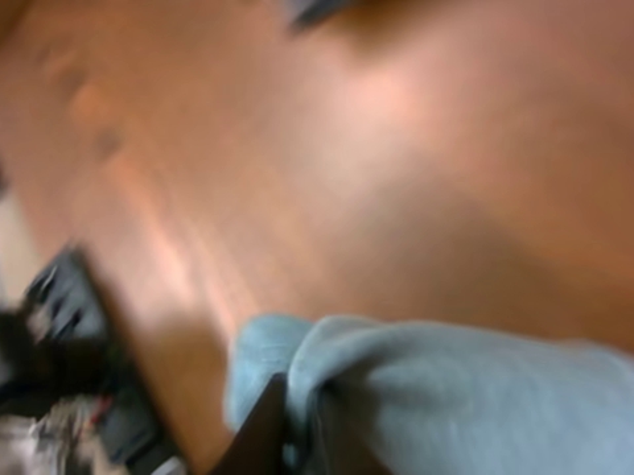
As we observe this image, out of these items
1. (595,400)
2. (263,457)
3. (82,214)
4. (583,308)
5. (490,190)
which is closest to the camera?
(263,457)

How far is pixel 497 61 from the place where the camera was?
375 mm

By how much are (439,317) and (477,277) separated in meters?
0.04

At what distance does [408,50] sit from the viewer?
40.3 cm

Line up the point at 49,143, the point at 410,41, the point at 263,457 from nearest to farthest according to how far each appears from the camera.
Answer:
the point at 263,457
the point at 410,41
the point at 49,143

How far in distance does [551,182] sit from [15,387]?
0.43 meters

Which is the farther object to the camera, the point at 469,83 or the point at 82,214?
the point at 82,214

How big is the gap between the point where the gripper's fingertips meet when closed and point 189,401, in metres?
0.36

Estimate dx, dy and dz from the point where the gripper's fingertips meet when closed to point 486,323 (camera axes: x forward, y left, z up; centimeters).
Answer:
(24.5, -13.6, -3.3)

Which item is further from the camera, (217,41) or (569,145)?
(217,41)

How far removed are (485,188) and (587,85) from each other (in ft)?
0.37

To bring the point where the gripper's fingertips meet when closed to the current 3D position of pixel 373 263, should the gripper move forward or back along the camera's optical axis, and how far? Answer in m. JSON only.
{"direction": "forward", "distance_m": 0.283}

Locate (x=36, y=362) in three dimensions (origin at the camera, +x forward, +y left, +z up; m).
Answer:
(0.317, 0.215, -0.096)

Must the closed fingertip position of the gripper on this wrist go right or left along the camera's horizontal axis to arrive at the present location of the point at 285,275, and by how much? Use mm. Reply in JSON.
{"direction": "left", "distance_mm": 25}

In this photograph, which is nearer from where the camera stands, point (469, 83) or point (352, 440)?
point (352, 440)

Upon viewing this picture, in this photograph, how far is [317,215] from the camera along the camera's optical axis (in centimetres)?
40.3

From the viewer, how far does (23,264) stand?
1.713 ft

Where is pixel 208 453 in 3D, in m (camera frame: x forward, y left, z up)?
(0.395, 0.102, -0.202)

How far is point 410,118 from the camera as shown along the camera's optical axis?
39.1 cm

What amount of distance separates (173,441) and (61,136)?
0.41 metres

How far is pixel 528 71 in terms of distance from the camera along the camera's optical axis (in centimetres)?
36.4

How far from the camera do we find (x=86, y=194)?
507 mm

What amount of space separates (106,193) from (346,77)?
30.7cm

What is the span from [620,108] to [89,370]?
0.50m

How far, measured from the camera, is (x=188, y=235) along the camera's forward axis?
0.45 m

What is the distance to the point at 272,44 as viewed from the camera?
45.6cm

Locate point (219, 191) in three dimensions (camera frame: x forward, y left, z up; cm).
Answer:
(44.3, 10.2, 4.8)
